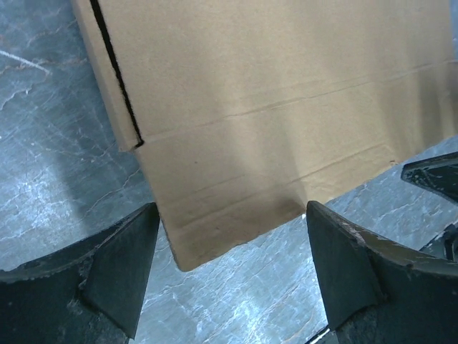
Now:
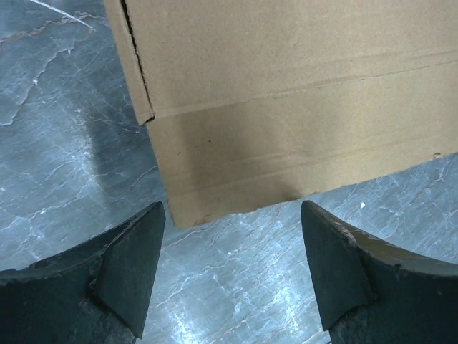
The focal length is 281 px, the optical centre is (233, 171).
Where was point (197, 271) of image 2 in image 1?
[157, 292]
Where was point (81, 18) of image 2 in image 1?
[38, 63]
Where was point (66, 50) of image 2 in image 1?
[23, 91]
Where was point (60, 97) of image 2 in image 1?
[17, 132]
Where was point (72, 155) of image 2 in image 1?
[28, 185]
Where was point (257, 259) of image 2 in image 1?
[214, 274]
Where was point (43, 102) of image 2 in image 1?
[0, 136]
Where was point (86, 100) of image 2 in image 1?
[43, 134]
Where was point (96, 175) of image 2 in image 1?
[53, 203]
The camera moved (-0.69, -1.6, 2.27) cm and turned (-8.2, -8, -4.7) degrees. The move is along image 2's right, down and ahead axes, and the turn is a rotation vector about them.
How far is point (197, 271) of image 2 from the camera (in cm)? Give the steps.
Match in image 1: (157, 292)
Lens distortion: small
Corrected for the turn = (157, 292) rotated by (8.2, 8, 4.7) degrees = (193, 240)
Parallax in y = 240 − 271 = -31 px
Pixels from centre = 240 − 171 = 69 px
Depth = (focal length × move down − pixels from centre × move ahead) / parallax = (281 × (-1.6) − 69 × 2.27) / (-31) = (-449.6 − 156.63) / (-31) = -606.23 / (-31) = 19.6 cm
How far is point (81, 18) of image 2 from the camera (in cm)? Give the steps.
Match in image 1: (38, 63)
Lens distortion: small
Corrected for the turn = (38, 63) rotated by (8.2, 8, 4.7) degrees = (91, 11)
Parallax in x = 91 − 81 = 10 px
Pixels from centre = 91 − 233 = -142 px
Depth = (focal length × move right − pixels from centre × move ahead) / parallax = (281 × (-0.69) − (-142) × 2.27) / 10 = (-193.89 − (-322.34)) / 10 = 128.45 / 10 = 12.8 cm
